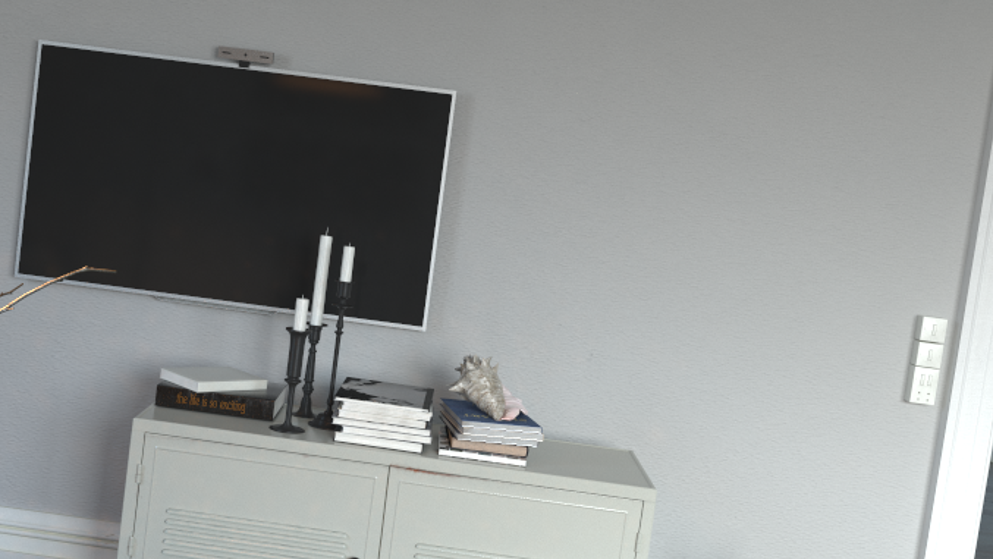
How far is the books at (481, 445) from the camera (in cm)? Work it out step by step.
Endpoints: (446, 436), (526, 456)
Real size ≈ 19.0 cm
Apparent size = √((526 - 446)² + (456 - 436)²) = 82 px
Focal length ≈ 1300 px
Distance = focal length · real size / apparent size = 1300 · 19.0 / 82 = 301.2 cm
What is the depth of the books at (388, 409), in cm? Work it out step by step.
Endpoints: (335, 407), (430, 418)
Real size ≈ 22.1 cm
Apparent size = √((430 - 335)² + (418 - 407)²) = 96 px
Distance = focal length · real size / apparent size = 1300 · 22.1 / 96 = 299.3 cm
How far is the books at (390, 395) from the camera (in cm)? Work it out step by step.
Endpoints: (336, 392), (433, 395)
Real size ≈ 22.2 cm
Apparent size = √((433 - 336)² + (395 - 392)²) = 97 px
Distance = focal length · real size / apparent size = 1300 · 22.2 / 97 = 297.5 cm
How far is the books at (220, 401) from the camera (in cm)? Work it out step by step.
Endpoints: (155, 400), (283, 402)
Real size ≈ 30.4 cm
Apparent size = √((283 - 155)² + (402 - 400)²) = 128 px
Distance = focal length · real size / apparent size = 1300 · 30.4 / 128 = 308.8 cm
